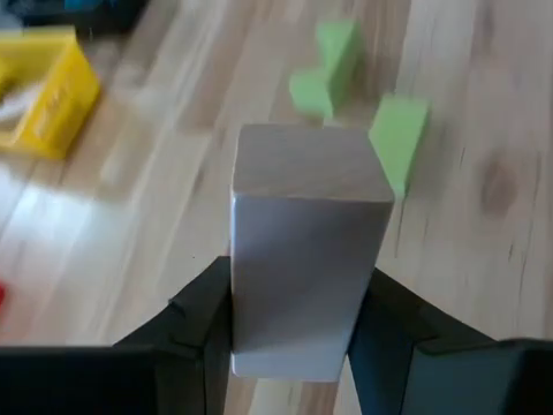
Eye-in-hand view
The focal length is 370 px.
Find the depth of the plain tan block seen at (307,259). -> approx. 7.5 cm
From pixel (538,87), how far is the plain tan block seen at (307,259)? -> approx. 23.8 cm
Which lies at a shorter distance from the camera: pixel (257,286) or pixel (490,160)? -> pixel (257,286)
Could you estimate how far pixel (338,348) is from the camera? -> approx. 9.3 cm
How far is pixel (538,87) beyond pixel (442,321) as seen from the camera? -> approx. 16.5 cm
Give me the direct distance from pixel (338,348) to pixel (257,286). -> approx. 2.9 cm
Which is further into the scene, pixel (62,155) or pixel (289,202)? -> pixel (62,155)
